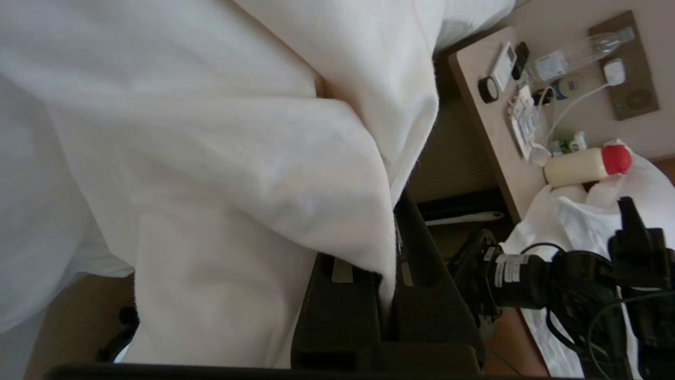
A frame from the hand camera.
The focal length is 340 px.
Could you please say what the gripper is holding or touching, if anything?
The gripper has a fold of white fabric between its black jaws.
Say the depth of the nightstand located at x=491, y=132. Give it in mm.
704 mm
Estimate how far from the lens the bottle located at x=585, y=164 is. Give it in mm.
813 mm
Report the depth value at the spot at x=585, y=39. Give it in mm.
858 mm
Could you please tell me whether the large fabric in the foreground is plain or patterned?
The large fabric looks plain white, with folds and creases but no printed pattern.
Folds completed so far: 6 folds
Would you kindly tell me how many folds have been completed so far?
6 folds
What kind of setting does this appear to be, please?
A bedroom or hotel-style room
